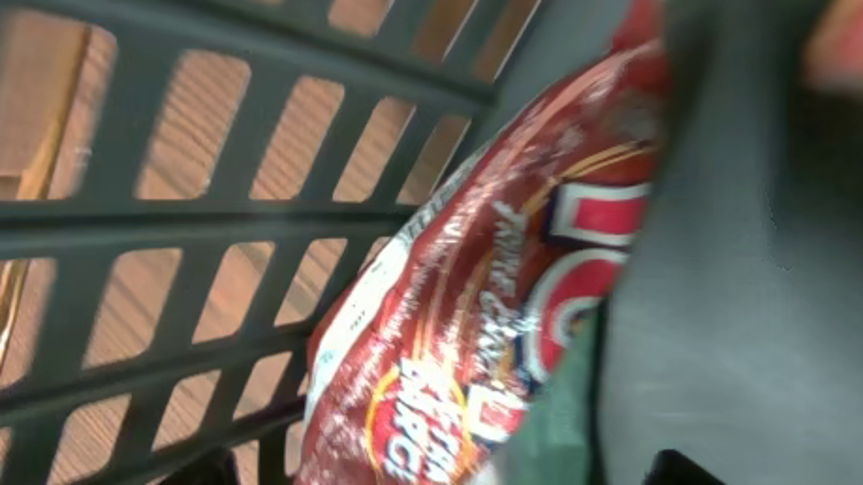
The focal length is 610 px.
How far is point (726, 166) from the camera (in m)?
0.144
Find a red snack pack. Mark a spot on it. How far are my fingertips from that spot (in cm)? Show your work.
Where the fingertips would meet: at (430, 484), depth ≈ 9.5 cm
Red snack pack: at (442, 335), depth ≈ 13.5 cm
Forward = object depth - fingertip depth = 13.5 - 9.5 = 4.0 cm
Right of the fingertips ≈ 0.2 cm
Down from the fingertips ≈ -1.9 cm
Total distance = sqrt(forward^2 + right^2 + down^2) = sqrt(4.0^2 + 0.2^2 + (-1.9)^2) = 4.4 cm
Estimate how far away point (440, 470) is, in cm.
14.2
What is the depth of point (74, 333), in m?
0.108
